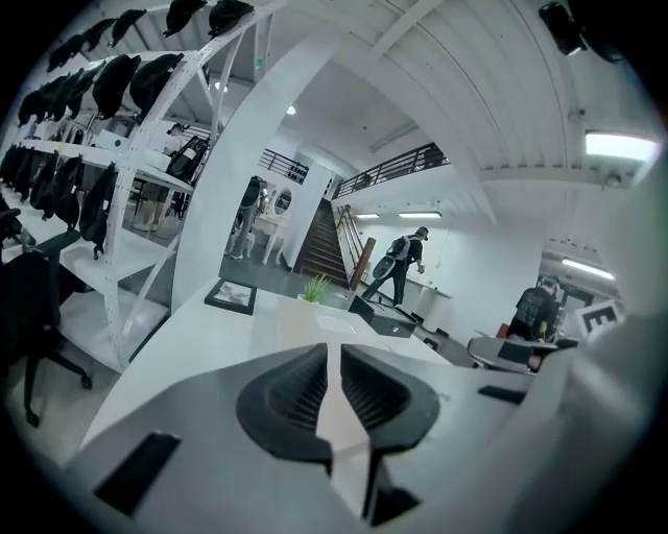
### As seen in the photo, which lies farther from the camera: the spot at pixel (360, 226) or the spot at pixel (300, 261)?
The spot at pixel (360, 226).

### Taking 1200 centimeters as the threshold, is the spot at pixel (374, 221) beyond it from the camera? (Y/N)
N.

### Estimate the distance from the camera to the spot at pixel (424, 213). I need it in cm.
322 centimeters.

### Estimate the distance from the camera to the spot at pixel (439, 282). I need it in cm.
300 centimeters.

### What's the z-distance of the spot at pixel (418, 310) from the camera (cm)?
310 centimeters.

### what depth is the spot at pixel (423, 190) at
I need it in cm.
284 centimeters.

